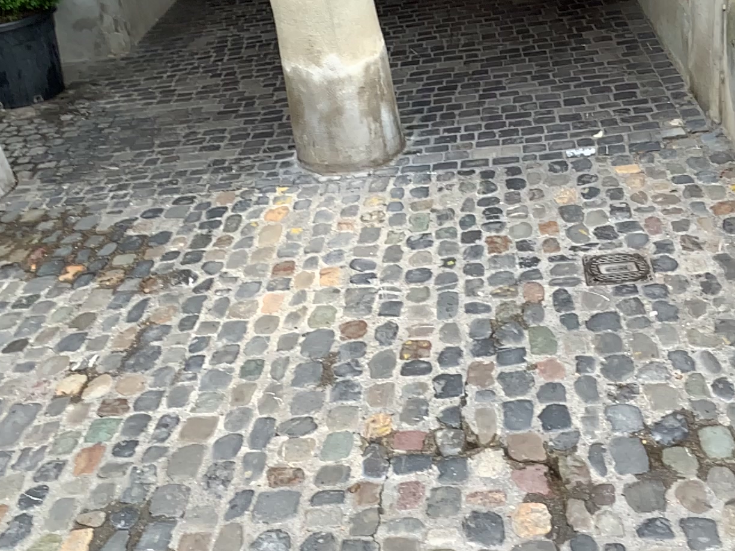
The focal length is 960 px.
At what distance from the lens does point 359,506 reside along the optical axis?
222 cm

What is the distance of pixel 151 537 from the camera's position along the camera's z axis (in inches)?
87.4

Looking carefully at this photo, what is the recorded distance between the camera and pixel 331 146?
12.6ft

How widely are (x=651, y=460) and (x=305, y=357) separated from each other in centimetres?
106

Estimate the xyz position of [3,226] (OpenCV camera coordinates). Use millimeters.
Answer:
(-1471, -195, 3950)

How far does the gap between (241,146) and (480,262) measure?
161 cm

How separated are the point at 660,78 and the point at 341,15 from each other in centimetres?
152

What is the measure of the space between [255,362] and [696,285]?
1.31 m

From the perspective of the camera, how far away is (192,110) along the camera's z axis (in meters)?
4.84

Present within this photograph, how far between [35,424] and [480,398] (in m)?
1.23

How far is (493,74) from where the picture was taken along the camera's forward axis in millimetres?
4552

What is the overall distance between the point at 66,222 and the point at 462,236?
5.42ft

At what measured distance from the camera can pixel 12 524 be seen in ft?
7.62

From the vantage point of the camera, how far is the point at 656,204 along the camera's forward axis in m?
3.26

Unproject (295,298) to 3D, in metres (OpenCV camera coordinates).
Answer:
(-0.23, 0.08, 3.10)

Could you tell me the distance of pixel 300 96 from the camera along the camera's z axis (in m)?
3.82

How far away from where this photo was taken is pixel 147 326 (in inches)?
122

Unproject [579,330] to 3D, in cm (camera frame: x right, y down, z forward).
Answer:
(60, 16, 270)

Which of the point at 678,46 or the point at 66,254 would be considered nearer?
the point at 66,254
